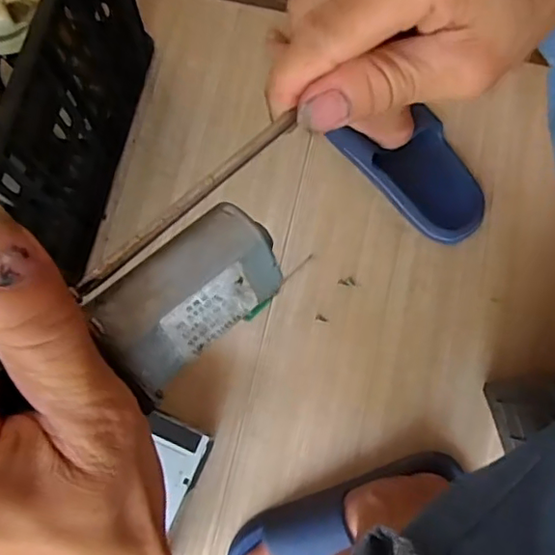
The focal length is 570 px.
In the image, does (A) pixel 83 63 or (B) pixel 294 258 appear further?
(B) pixel 294 258

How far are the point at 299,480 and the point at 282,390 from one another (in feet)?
0.347

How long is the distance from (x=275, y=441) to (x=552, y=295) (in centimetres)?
39.6

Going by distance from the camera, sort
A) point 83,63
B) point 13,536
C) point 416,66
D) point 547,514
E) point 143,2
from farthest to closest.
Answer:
point 143,2
point 83,63
point 547,514
point 416,66
point 13,536

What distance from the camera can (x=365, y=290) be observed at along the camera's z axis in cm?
72.7

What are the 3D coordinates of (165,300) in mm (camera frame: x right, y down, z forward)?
(-37, 8, 187)

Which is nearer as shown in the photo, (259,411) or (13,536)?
(13,536)

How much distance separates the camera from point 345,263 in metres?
0.720

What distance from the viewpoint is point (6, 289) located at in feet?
0.470

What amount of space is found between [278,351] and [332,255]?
137mm

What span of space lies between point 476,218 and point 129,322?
602mm

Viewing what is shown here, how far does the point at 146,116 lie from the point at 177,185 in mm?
99

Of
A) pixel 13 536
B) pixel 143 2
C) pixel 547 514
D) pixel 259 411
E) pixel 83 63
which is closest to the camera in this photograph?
pixel 13 536

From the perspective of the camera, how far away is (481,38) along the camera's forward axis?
0.639 feet

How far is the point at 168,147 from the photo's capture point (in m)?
0.751

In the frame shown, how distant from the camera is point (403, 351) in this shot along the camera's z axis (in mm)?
724

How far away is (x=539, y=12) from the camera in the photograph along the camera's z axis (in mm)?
199

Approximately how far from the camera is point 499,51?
198 mm

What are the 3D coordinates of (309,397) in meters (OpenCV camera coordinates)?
(0.038, 0.143, 0.690)

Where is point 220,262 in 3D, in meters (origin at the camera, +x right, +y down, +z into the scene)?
(-0.020, -0.005, 0.197)

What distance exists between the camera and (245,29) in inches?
31.73

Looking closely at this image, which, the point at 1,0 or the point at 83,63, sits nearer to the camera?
the point at 1,0

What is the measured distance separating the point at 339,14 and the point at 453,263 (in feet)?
1.946
